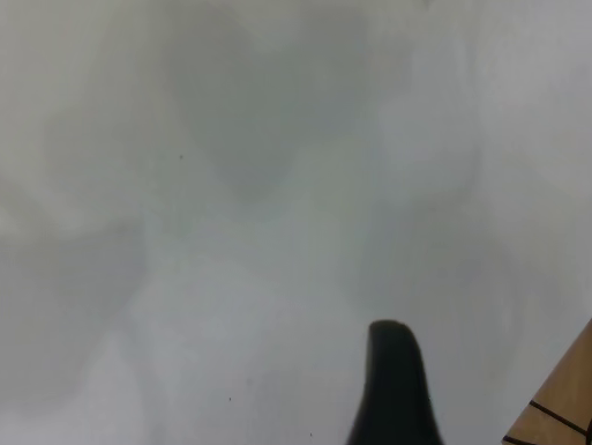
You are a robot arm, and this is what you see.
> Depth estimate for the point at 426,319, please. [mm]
That's 349 mm.
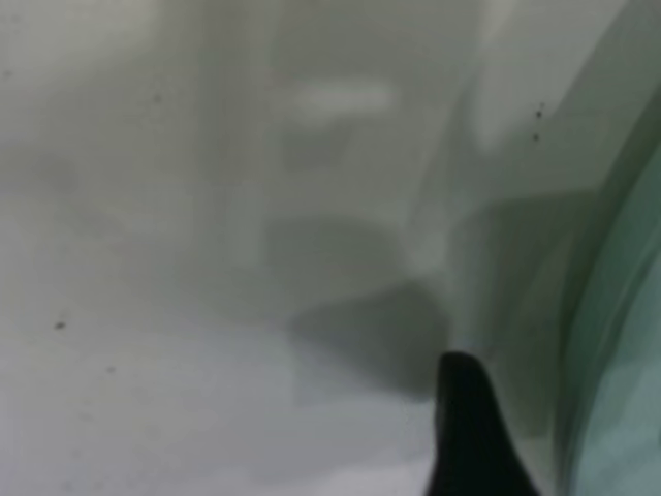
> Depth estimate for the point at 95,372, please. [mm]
That's 118 mm.
